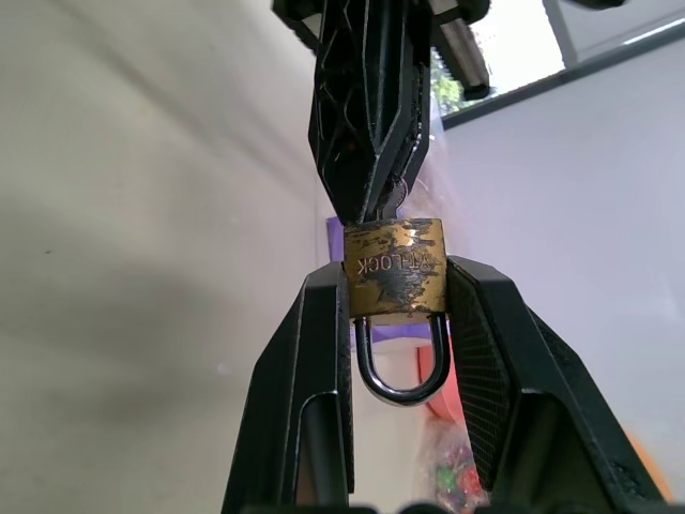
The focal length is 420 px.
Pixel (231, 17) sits 32.8 centimetres from the camera.
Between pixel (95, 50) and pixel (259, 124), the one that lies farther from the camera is pixel (259, 124).
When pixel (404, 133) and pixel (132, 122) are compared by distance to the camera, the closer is pixel (404, 133).
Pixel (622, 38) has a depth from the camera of 86.0 centimetres.
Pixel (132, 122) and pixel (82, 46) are 3.8 centimetres apart.
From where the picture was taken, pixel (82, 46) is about 19.7 centimetres away.
